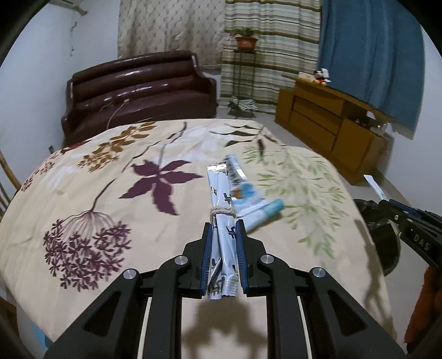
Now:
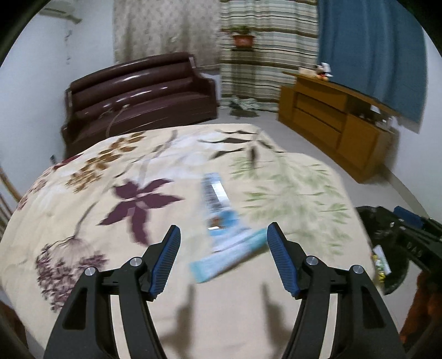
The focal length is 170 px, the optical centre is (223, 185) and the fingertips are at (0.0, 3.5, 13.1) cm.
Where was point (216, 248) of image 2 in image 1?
[239, 214]
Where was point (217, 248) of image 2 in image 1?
[240, 214]
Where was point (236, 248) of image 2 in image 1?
[256, 213]
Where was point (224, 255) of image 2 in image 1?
[246, 219]
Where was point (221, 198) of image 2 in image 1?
[241, 174]
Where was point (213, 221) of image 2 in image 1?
[234, 193]
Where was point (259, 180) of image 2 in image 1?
[268, 165]
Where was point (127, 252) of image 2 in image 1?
[151, 221]
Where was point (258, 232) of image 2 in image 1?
[274, 201]
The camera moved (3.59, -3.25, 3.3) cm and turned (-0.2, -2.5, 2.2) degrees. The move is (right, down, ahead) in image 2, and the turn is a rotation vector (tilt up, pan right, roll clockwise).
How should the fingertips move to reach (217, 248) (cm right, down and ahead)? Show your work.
Same point in image 1: (240, 214)
Lens distortion: too large to triangulate
Depth by eye ≈ 17.0 cm
Right of the camera ≈ -0.6 cm
Down from the camera ≈ 6.7 cm
From the fingertips = (right, down, depth) − fingertips = (-0.6, 6.7, 17.0) − (0.0, 3.5, 13.1) = (-0.6, 3.2, 3.9) cm
Between the fingers? no
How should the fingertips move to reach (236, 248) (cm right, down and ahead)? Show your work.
Same point in image 1: (256, 213)
Lens distortion: small
With the camera's turn undone = (256, 213) rotated by (0.2, 2.5, -2.2) degrees = (265, 211)
Shift in y = 211 − 248 = -37 px
Pixels from centre = 211 − 185 = 26 px
Depth = (focal length × move down − pixels from centre × move ahead) ÷ shift = (170 × (-3.25) − 26 × 3.3) ÷ (-37) = (-552.5 − 85.8) ÷ (-37) = -638.3 ÷ (-37) = 17.3 cm
Right of the camera ≈ 1.4 cm
Down from the camera ≈ 6.7 cm
From the fingertips = (right, down, depth) − fingertips = (1.4, 6.7, 17.3) − (0.0, 3.5, 13.1) = (1.4, 3.2, 4.2) cm
Between the fingers? no
